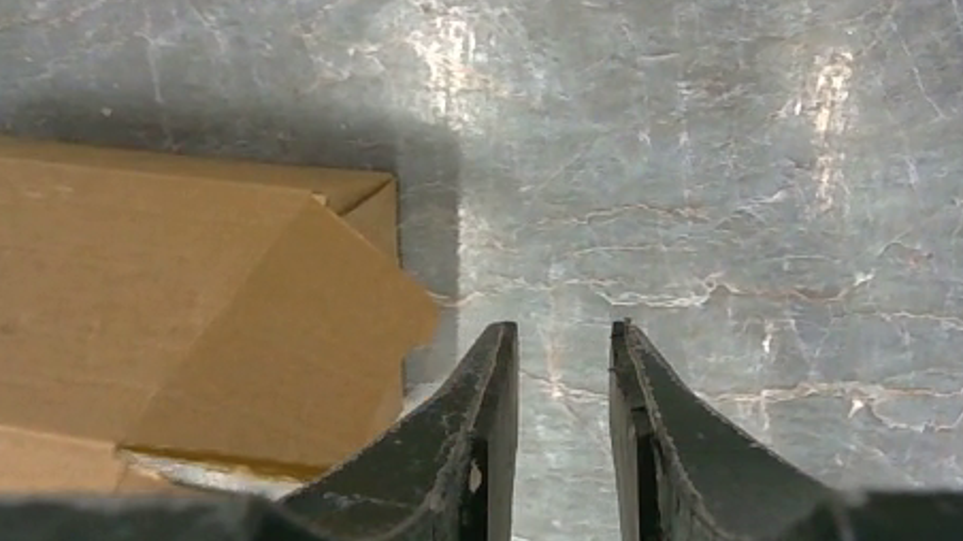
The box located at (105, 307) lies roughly 12.1 cm from the fingertips.
